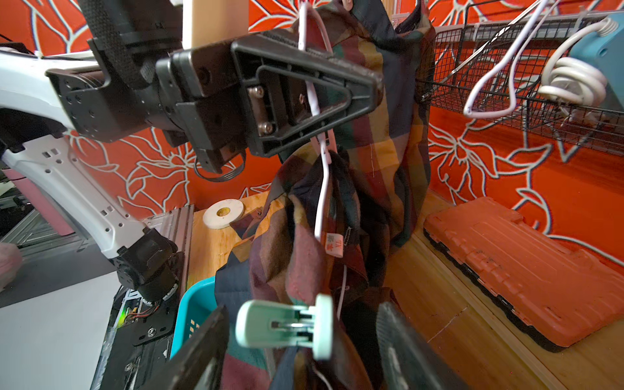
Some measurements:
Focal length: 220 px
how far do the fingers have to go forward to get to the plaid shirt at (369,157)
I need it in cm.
The gripper's remaining advance to be level with the plaid shirt at (369,157) is 33.1 centimetres.

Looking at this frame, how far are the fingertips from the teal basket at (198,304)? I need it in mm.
The distance from the fingertips to the teal basket at (198,304) is 338 millimetres.

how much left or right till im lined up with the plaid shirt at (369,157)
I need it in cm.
The left/right displacement of the plaid shirt at (369,157) relative to the tool tip is 11.7 centimetres right.

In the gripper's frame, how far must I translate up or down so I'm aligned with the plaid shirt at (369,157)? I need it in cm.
The TCP, moving up or down in the end effector's frame to center on the plaid shirt at (369,157), needs to go 4.4 centimetres down.

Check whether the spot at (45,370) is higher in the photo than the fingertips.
No.

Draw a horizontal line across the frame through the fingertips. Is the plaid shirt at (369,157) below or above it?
In the frame, the plaid shirt at (369,157) is above the fingertips.

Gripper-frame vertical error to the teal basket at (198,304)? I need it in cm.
The gripper's vertical error to the teal basket at (198,304), expressed in its own frame, is 22.7 centimetres down.

